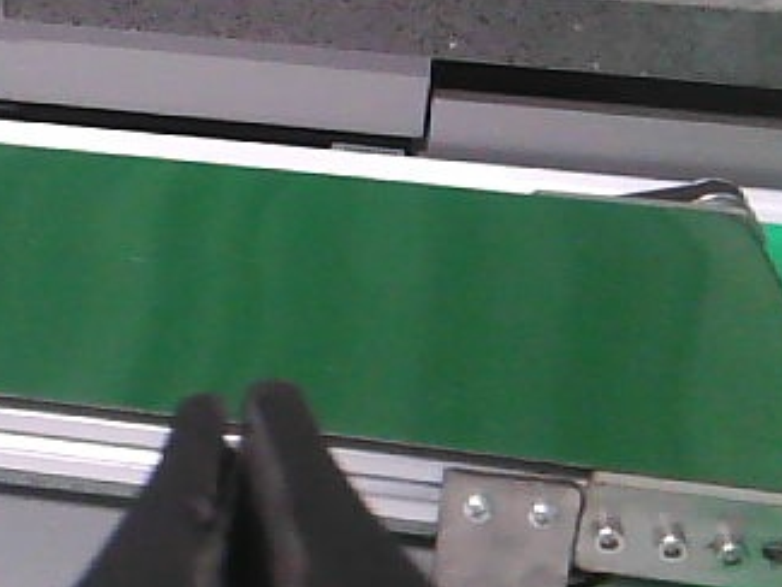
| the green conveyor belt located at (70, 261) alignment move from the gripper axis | 5.5 cm left, 9.3 cm down |
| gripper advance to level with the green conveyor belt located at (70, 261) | 24.4 cm |
